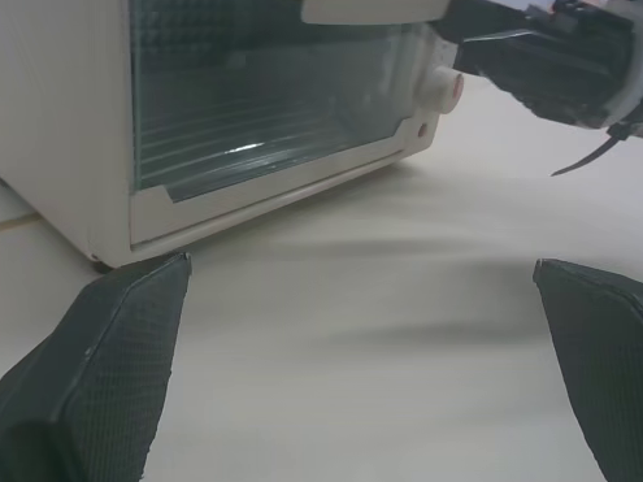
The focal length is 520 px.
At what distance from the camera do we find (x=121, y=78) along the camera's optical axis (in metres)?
0.20

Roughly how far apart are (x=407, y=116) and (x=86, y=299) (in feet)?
1.10

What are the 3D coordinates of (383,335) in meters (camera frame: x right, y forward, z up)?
(0.031, 0.255, -0.047)

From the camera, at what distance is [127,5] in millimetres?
181

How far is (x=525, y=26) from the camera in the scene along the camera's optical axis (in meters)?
0.26

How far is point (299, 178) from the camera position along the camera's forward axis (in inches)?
12.36

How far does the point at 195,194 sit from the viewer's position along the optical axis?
0.833 ft

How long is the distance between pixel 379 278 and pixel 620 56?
0.549 feet

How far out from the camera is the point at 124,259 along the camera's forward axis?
236 millimetres

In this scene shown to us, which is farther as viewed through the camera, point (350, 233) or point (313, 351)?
point (350, 233)

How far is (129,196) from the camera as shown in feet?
0.73

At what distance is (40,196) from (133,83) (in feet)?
0.33

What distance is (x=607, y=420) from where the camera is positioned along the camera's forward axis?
0.248ft

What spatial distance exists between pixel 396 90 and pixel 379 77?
0.02 metres

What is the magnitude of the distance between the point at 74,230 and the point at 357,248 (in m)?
0.16

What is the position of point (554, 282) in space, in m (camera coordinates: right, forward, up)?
(0.044, 0.095, -0.008)

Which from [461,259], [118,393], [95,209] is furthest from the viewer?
[461,259]

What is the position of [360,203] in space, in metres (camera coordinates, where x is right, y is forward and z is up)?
(0.028, 0.363, 0.027)

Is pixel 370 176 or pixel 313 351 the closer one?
pixel 313 351

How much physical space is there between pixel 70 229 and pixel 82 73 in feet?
0.28

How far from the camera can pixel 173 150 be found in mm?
244

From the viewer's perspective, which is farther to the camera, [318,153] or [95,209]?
[318,153]

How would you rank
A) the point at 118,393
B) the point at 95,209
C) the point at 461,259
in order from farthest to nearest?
the point at 461,259 → the point at 95,209 → the point at 118,393
